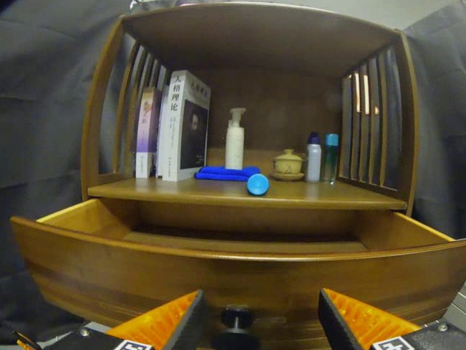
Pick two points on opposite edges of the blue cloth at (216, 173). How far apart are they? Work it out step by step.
Physical size ≈ 13.3 cm
Edges: (196, 173), (255, 173)
Size in the image = 255 - 196 = 59 px
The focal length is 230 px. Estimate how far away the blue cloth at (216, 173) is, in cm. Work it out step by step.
Depth = focal length · physical size / size in the image = 230 · 13.3 / 59 = 51.8 cm
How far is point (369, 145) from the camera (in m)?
0.472
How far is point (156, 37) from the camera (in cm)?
35.8
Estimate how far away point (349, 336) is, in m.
0.082
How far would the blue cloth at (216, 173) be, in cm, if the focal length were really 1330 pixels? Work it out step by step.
Depth = focal length · physical size / size in the image = 1330 · 13.3 / 59 = 299.8 cm
